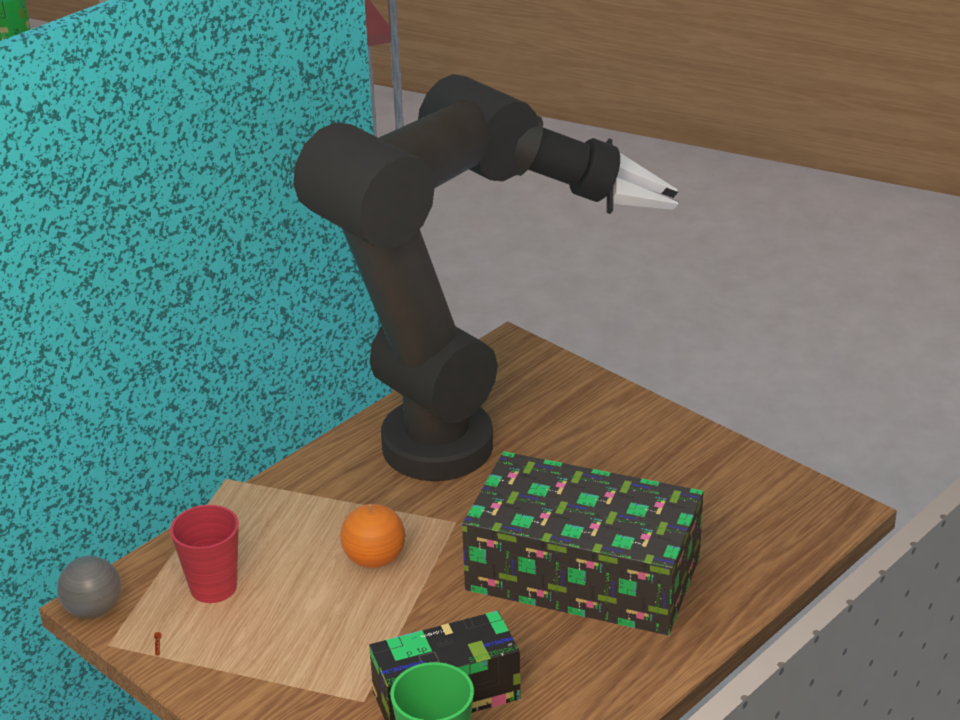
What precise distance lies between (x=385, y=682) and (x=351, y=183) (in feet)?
1.636

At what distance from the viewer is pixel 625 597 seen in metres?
1.802

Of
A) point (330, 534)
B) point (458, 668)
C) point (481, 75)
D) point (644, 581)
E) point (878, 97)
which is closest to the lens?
point (458, 668)

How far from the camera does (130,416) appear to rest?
7.290ft

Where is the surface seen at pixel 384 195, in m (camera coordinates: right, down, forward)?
(-0.097, -0.167, 1.769)

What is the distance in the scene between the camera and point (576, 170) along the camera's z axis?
2145mm

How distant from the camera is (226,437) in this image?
2371mm

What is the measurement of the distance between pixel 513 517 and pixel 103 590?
0.436 m

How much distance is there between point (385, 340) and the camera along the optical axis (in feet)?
6.566

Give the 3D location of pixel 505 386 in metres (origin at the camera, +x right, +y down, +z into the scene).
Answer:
(0.032, 0.033, 2.190)

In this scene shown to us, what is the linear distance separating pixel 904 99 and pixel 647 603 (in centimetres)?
233.0

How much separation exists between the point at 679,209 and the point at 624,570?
7.207 ft

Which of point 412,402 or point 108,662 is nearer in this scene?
point 108,662

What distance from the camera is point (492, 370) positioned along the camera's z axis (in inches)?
79.07

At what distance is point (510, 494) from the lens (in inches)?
73.28

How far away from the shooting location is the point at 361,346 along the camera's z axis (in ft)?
8.237

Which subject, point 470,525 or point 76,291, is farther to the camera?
point 76,291
